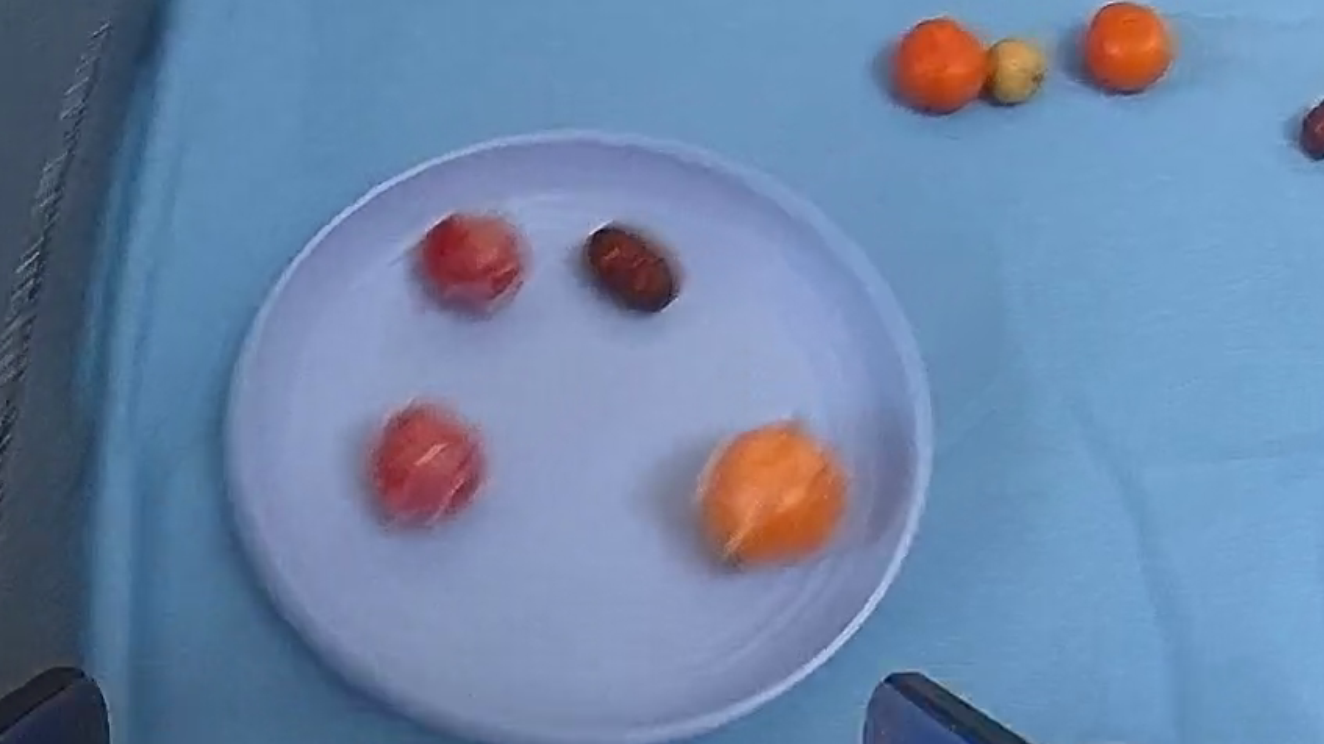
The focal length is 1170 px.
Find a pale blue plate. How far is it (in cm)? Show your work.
Location: (605, 624)
Endpoints: (224, 443), (932, 443)
Size in pixels = 932 − 224 = 708 px
Actual size ≈ 20.4 cm
Depth = focal length × actual size / size in pixels = 1170 × 20.4 / 708 = 33.7 cm
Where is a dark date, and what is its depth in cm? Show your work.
Location: (633, 268)
Endpoints: (591, 236), (669, 301)
Size in pixels = √((669 − 591)² + (301 − 236)²) = 102 px
Actual size ≈ 3.2 cm
Depth = focal length × actual size / size in pixels = 1170 × 3.2 / 102 = 36.7 cm
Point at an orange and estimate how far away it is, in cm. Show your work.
Location: (769, 494)
Endpoints: (697, 501), (848, 490)
Size in pixels = √((848 − 697)² + (501 − 490)²) = 151 px
Actual size ≈ 4.3 cm
Depth = focal length × actual size / size in pixels = 1170 × 4.3 / 151 = 33.3 cm
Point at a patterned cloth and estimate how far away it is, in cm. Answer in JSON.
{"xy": [1230, 452], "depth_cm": 33.8}
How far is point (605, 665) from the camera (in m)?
0.314
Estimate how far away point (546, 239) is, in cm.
38.1
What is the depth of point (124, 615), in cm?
31.2
